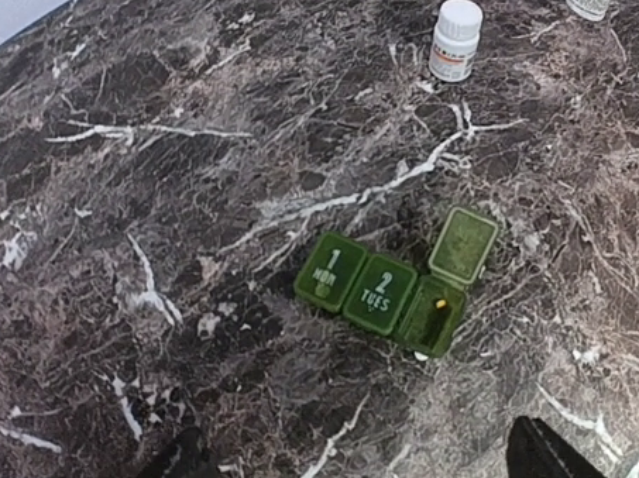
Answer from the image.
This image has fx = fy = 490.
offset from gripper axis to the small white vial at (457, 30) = 6.6 cm right, 6.2 cm up.
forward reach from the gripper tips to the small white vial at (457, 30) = 26.4 cm.
